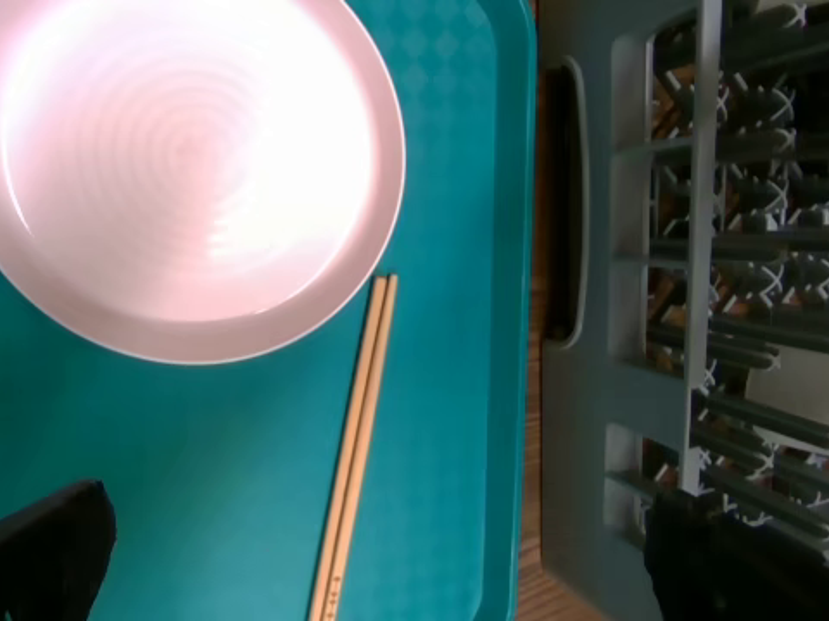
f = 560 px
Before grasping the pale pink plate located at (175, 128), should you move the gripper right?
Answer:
no
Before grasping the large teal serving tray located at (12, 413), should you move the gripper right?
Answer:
no
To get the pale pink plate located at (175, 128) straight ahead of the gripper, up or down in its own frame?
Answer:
up
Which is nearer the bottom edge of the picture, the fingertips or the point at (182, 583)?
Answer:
the point at (182, 583)
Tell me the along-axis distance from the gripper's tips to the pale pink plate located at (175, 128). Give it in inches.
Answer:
about 7.5 inches
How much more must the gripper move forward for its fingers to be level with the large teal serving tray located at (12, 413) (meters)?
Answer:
about 0.133 meters
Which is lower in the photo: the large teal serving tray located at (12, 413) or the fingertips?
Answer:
the fingertips
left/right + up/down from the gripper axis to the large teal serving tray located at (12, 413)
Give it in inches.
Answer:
6.5 inches left, then 3.1 inches down
